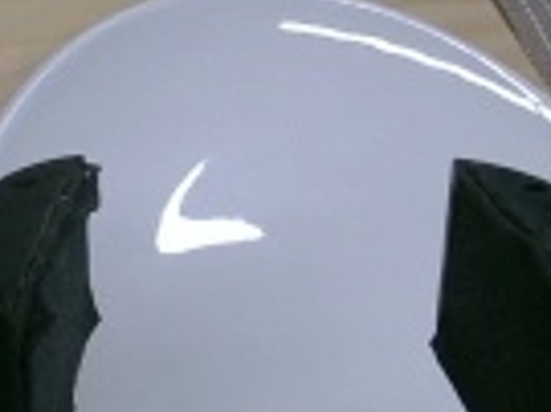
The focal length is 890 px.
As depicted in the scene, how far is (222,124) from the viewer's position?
208 millimetres

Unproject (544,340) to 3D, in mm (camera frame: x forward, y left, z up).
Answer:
(78, -23, -11)

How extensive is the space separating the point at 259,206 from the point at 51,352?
0.126m

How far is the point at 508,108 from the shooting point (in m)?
0.247

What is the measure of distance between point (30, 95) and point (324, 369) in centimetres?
8.4

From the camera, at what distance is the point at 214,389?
6.84 inches

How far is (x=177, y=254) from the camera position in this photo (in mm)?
185

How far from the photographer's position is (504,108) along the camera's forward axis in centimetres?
24.7

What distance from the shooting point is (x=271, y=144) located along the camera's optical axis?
0.708 ft

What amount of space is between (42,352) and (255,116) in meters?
0.140

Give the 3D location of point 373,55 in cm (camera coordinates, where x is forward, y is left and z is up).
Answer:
(23.6, -2.5, 4.0)

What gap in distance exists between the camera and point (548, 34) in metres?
0.320

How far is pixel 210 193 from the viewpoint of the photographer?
0.199 meters

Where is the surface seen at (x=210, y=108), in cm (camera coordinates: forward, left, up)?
(20.5, 1.6, 2.3)

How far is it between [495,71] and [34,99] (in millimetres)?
133

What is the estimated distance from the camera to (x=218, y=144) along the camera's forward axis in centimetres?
20.6

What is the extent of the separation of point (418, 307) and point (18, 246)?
0.144m

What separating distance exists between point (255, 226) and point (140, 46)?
4.8 cm
